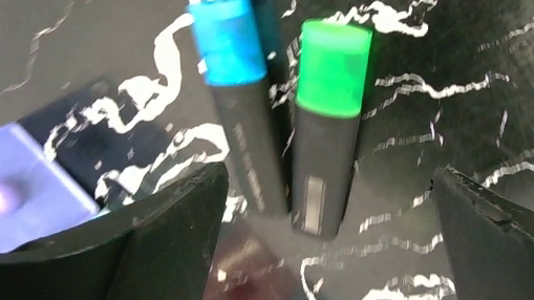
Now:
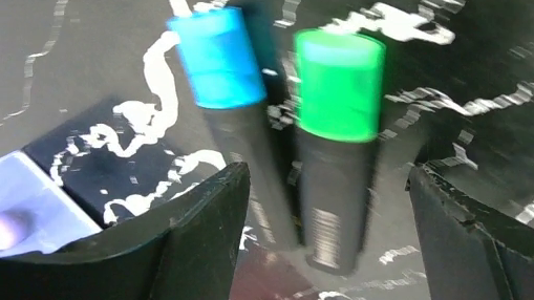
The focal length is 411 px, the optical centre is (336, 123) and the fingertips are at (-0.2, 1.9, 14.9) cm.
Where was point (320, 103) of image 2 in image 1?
[317, 82]
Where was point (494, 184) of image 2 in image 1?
[458, 157]
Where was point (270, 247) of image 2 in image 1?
[259, 216]
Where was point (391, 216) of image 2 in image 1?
[371, 186]
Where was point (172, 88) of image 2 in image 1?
[178, 67]
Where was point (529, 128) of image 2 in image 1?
[486, 110]
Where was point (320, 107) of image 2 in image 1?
[317, 85]
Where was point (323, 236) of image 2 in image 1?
[310, 205]
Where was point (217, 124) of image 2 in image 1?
[222, 98]
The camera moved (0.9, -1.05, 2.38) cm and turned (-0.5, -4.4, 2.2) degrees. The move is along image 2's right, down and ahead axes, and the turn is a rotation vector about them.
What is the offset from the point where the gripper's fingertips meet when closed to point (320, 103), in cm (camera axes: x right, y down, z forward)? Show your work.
Match in image 1: (317, 82)
Lens distortion: small
With the camera's turn undone = (317, 82) rotated by (0.5, 4.4, -2.2) degrees = (347, 79)
Disparity in x = 347 - 320 = 27 px
Pixels from centre = 347 - 336 = 11 px
Depth = (focal length × move right - pixels from centre × move ahead) / disparity = (411 × 0.9 - 11 × 2.38) / 27 = (369.9 - 26.18) / 27 = 343.72 / 27 = 12.7 cm
Right of the camera = (x - centre x) × depth / focal length = (320 - 336) × 12.7 / 411 = -0.5 cm
Down from the camera = (y - centre y) × depth / focal length = (103 - 123) × 12.7 / 411 = -0.6 cm
Offset = (right, down, depth) - fingertips = (-0.5, -0.6, 12.7) - (-0.2, 1.9, 14.9) = (-0.3, -2.5, -2.2) cm
Would closing now pinch that exact spot? no
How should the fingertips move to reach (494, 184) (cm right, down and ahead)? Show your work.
Match in image 1: (458, 157)
Lens distortion: small
With the camera's turn undone = (458, 157) rotated by (0.5, 4.4, -2.2) degrees = (494, 149)
Disparity in y = 149 - 184 = -35 px
Pixels from centre = 149 - 123 = 26 px
Depth = (focal length × move down - pixels from centre × move ahead) / disparity = (411 × (-1.05) - 26 × 2.38) / (-35) = (-431.55 - 61.88) / (-35) = -493.43 / (-35) = 14.1 cm
Right of the camera = (x - centre x) × depth / focal length = (494 - 336) × 14.1 / 411 = 5.4 cm
Down from the camera = (y - centre y) × depth / focal length = (184 - 123) × 14.1 / 411 = 2.1 cm
Offset = (right, down, depth) - fingertips = (5.4, 2.1, 14.1) - (-0.2, 1.9, 14.9) = (5.6, 0.2, -0.8) cm
Would closing now pinch that exact spot? no
